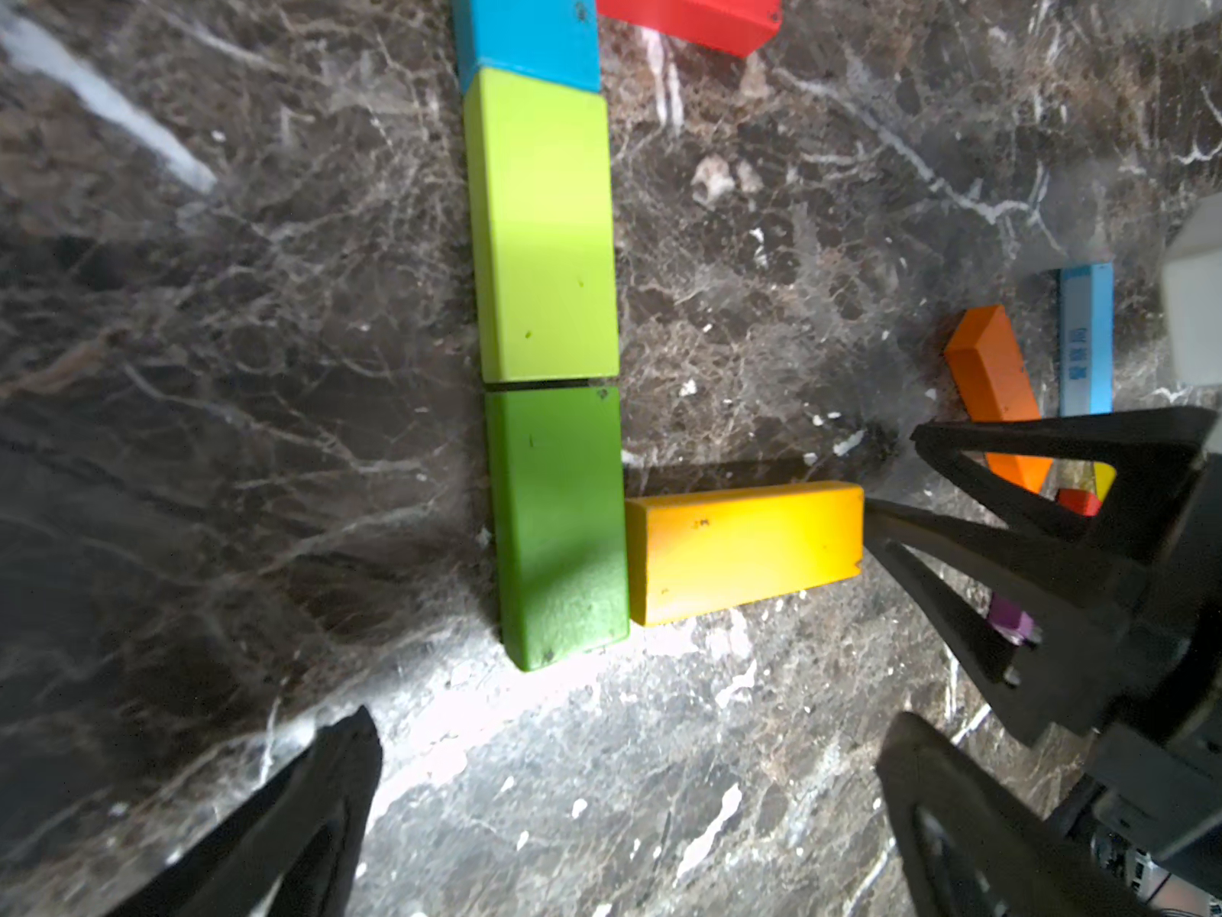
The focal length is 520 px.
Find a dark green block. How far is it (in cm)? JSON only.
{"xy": [553, 428], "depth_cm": 11.8}
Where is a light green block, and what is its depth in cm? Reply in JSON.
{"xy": [533, 122], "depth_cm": 11.1}
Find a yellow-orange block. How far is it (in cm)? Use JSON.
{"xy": [721, 549], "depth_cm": 14.4}
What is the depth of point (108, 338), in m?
0.089
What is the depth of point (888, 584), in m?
0.213
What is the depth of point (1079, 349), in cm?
27.6
